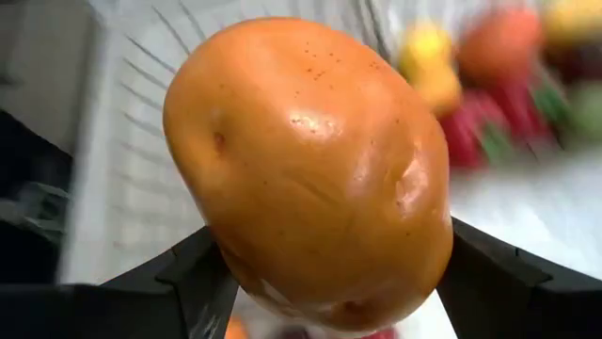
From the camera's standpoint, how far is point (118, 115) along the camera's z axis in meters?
0.409

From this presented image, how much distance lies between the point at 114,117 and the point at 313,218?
0.444 metres

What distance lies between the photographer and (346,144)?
6.1cm

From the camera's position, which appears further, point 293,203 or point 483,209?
point 483,209

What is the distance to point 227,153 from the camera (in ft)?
0.212

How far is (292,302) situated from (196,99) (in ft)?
0.169

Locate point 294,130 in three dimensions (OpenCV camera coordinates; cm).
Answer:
(-0.2, -0.8, 6.0)

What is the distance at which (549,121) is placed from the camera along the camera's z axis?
0.874ft

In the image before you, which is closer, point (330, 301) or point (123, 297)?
point (123, 297)

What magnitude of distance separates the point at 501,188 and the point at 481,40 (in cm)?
14.6

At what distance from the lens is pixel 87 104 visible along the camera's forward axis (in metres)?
0.425

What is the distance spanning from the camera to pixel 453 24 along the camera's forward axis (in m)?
0.363

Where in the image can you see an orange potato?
[310,169]

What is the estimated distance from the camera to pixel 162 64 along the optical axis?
42.2cm

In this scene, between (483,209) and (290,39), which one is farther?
(483,209)

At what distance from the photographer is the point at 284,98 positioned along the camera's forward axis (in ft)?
0.201

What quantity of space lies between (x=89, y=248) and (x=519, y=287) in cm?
42.8

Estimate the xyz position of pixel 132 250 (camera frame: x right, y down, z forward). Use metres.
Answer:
(-0.201, 0.090, 0.349)
